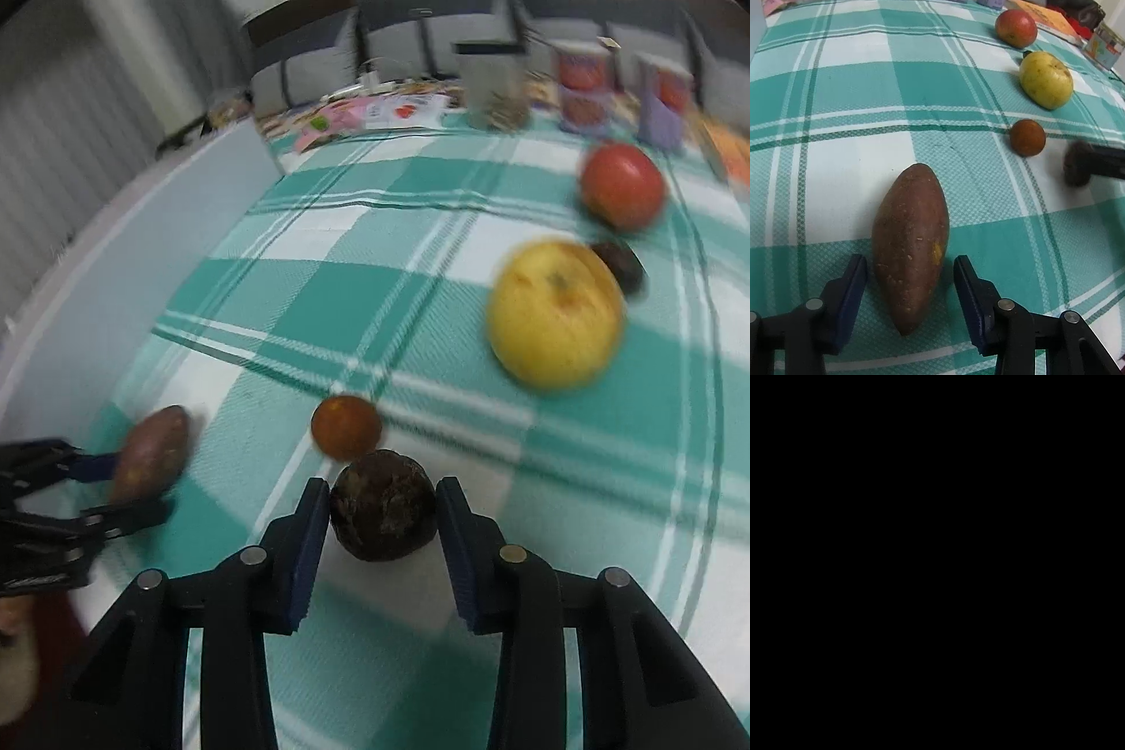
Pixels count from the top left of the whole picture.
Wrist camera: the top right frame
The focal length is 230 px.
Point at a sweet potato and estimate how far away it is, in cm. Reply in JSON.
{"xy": [909, 243], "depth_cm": 10.0}
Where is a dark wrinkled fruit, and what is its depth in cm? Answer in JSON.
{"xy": [1073, 171], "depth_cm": 14.7}
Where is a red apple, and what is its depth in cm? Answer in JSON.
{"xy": [1016, 28], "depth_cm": 23.3}
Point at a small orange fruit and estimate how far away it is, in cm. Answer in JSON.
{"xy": [1027, 138], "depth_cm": 16.0}
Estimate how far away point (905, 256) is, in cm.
9.9
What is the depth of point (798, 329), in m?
0.06
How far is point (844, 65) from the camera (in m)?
0.20
